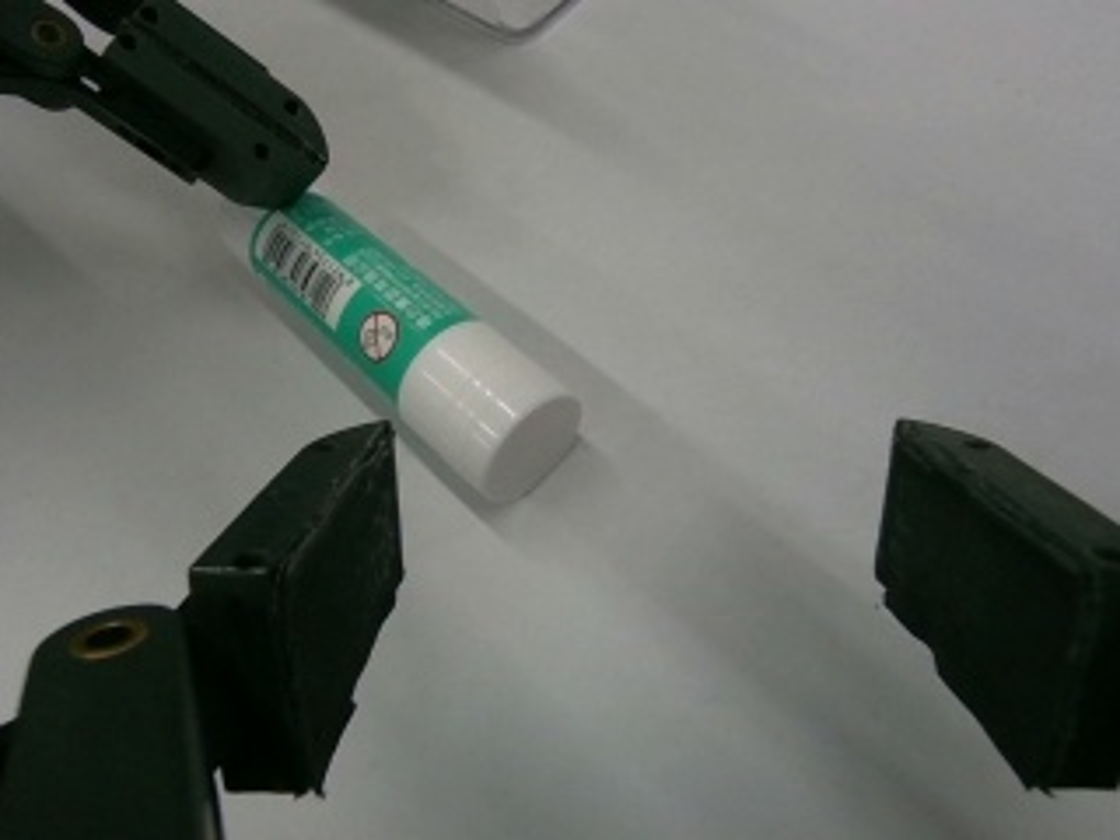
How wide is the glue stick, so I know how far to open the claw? The breadth of the glue stick is about 2.3 centimetres.
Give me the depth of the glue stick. The estimated depth of the glue stick from the camera is 13.9 centimetres.
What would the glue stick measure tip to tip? Physically, the glue stick is about 7.9 centimetres in length.
